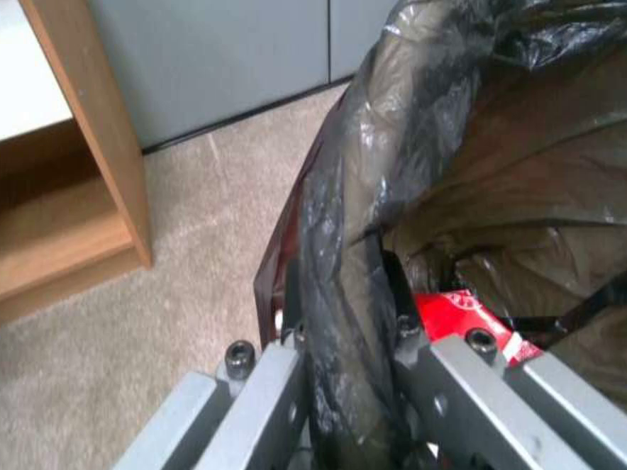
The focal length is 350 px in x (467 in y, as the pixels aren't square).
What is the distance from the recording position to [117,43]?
2.475 feet

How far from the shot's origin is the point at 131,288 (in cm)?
69.2

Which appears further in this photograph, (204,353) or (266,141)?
(266,141)

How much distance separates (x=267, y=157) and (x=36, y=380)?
1.902 feet

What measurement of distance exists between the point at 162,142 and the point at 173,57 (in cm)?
18.5

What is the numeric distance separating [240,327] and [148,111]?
512 mm

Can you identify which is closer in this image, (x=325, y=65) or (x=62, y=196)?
(x=62, y=196)

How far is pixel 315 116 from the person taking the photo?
967 millimetres

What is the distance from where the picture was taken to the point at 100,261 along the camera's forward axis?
0.673 meters

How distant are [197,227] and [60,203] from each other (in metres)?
0.289

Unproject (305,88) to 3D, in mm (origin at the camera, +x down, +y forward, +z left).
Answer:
(-317, 1009, 23)

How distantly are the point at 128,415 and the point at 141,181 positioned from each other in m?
0.416

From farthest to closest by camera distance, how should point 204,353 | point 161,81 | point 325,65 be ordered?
point 325,65, point 161,81, point 204,353

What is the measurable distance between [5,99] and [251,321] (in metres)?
0.427

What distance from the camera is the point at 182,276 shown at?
701 mm

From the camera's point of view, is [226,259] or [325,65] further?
[325,65]

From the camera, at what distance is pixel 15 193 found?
75.6cm

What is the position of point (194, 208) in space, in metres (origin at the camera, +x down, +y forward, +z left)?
(-0.045, 0.804, 0.275)

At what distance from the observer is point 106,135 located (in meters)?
0.604

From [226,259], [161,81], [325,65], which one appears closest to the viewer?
[226,259]

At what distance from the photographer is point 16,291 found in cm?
61.9

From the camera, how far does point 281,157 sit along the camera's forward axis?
2.894 feet

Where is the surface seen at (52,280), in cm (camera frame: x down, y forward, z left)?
(6.5, 64.7, 49.6)
